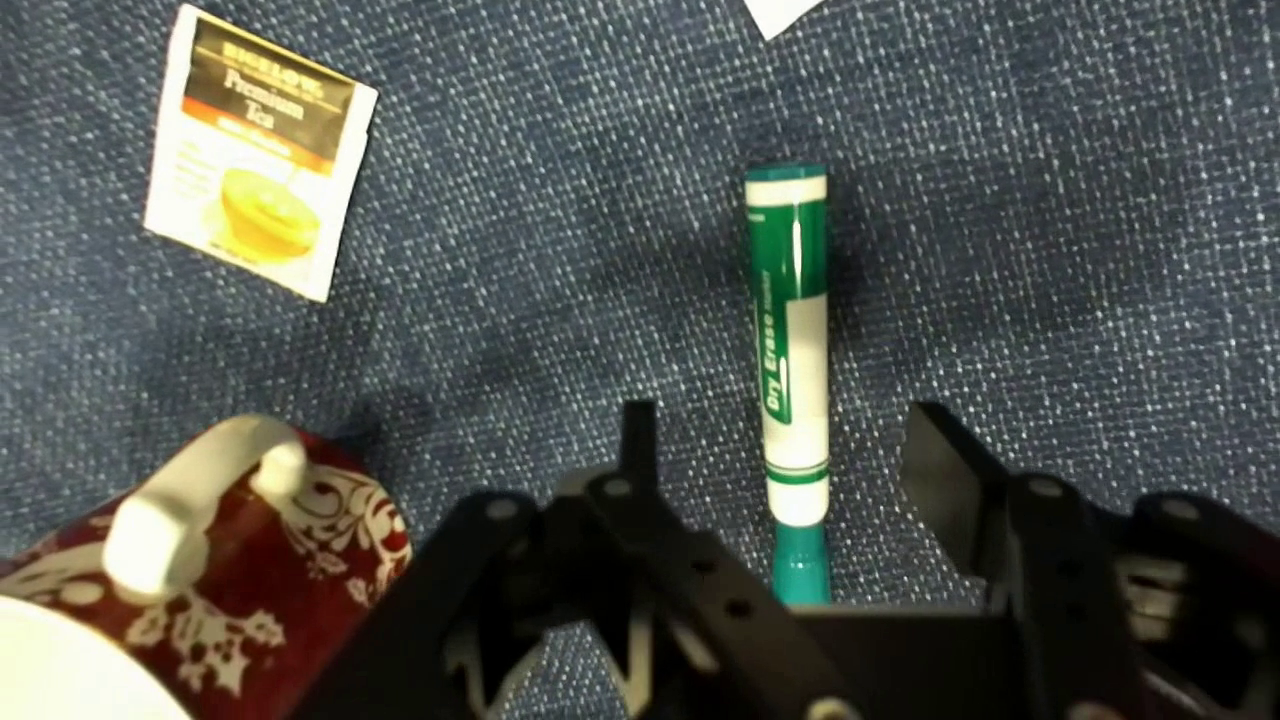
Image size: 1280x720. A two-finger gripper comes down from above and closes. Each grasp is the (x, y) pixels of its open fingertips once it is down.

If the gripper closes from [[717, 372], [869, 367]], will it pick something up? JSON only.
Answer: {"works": true}

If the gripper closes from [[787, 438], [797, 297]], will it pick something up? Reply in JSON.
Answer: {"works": false, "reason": "too_narrow"}

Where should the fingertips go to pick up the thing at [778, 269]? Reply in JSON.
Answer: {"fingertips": [[720, 397], [869, 390]]}

